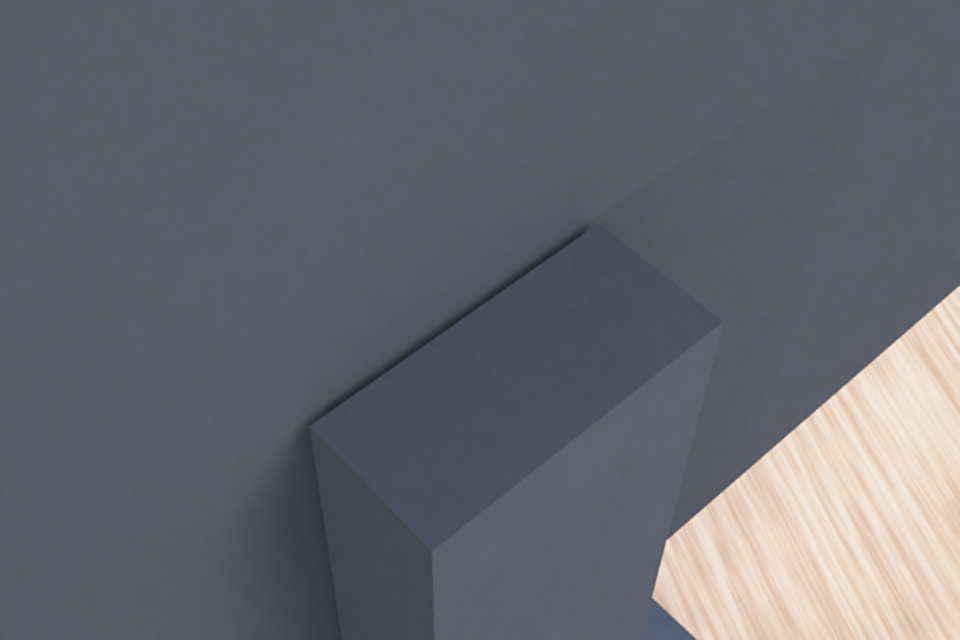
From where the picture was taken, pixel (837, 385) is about 37 centimeters away.
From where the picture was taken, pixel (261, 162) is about 14 centimeters away.
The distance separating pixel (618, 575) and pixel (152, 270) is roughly 12 centimeters.
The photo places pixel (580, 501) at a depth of 20 centimeters.
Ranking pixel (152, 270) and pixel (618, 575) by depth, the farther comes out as pixel (618, 575).
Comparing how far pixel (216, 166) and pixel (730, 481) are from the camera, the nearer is pixel (216, 166).
